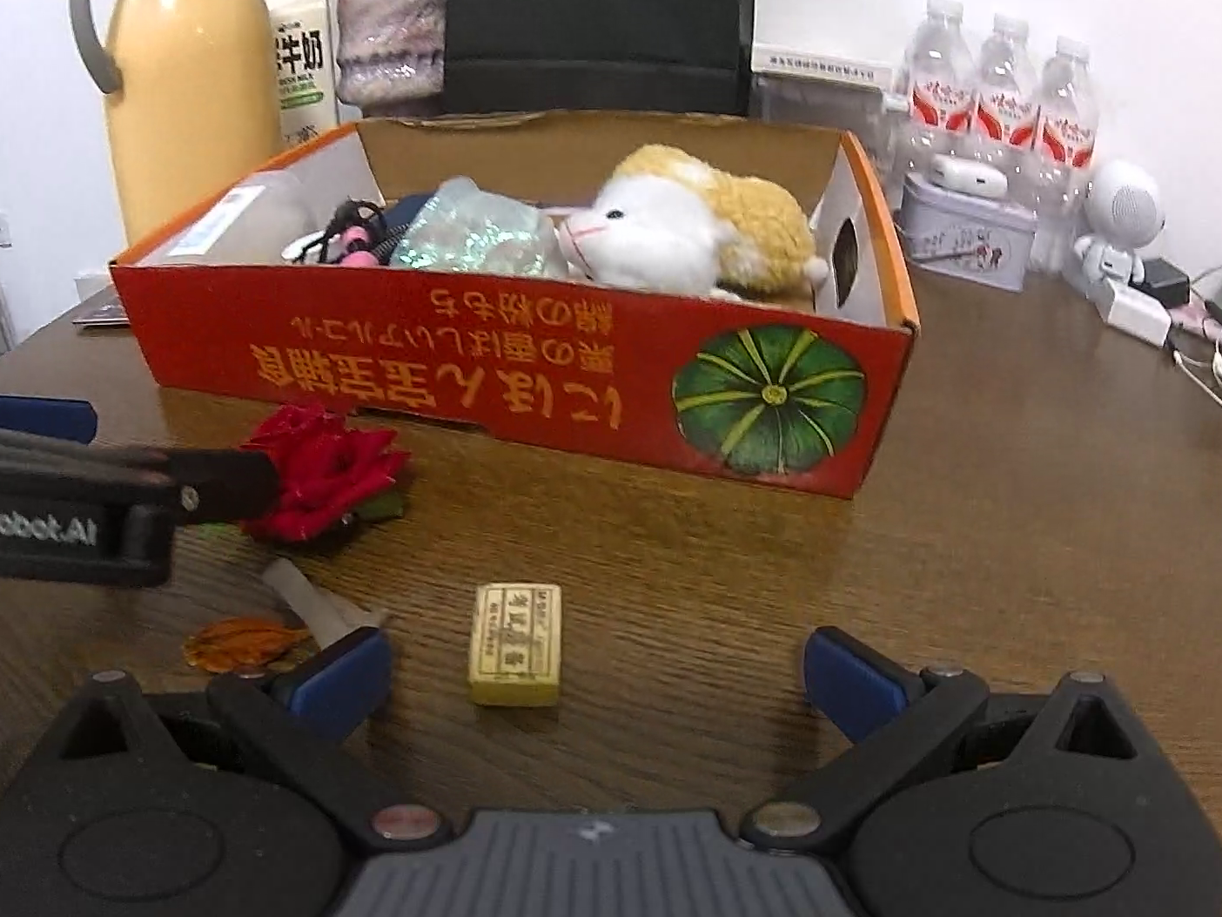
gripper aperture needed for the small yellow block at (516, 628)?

About 2.1 centimeters

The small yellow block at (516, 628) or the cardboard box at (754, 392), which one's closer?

The small yellow block

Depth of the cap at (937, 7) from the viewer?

About 38.5 centimeters

